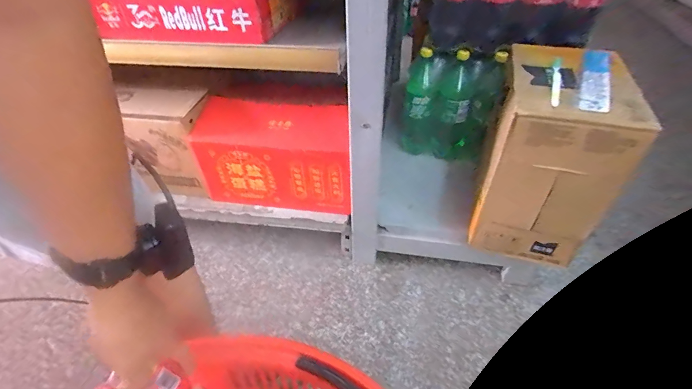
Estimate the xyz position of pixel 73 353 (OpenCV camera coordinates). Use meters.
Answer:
(-0.599, 0.350, 0.792)

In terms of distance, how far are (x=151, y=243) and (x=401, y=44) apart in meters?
1.264

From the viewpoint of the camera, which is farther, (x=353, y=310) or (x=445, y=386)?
(x=353, y=310)

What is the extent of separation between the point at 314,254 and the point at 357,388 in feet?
1.883

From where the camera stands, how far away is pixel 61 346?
808mm

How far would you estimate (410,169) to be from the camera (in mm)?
1068

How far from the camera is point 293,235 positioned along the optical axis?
102.2 centimetres

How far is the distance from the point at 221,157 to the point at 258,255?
29.1cm

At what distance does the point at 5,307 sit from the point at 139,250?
89.9 cm

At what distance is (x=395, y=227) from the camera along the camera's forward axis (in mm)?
854

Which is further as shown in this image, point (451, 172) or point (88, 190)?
point (451, 172)

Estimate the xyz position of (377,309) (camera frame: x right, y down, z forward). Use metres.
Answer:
(0.075, 0.271, 0.851)

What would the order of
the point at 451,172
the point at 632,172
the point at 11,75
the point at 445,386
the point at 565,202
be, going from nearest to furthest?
the point at 11,75 → the point at 632,172 → the point at 565,202 → the point at 445,386 → the point at 451,172

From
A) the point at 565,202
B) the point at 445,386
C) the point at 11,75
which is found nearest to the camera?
the point at 11,75

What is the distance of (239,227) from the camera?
104.2cm

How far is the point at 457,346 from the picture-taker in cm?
78.3

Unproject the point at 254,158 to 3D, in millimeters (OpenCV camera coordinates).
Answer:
(-207, -81, 812)

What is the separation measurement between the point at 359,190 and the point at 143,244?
55.8 centimetres

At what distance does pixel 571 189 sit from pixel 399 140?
57.4cm

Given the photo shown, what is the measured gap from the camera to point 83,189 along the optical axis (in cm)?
25.7

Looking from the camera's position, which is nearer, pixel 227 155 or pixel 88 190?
pixel 88 190

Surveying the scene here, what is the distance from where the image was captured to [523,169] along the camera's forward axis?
0.646m

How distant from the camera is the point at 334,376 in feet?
1.409
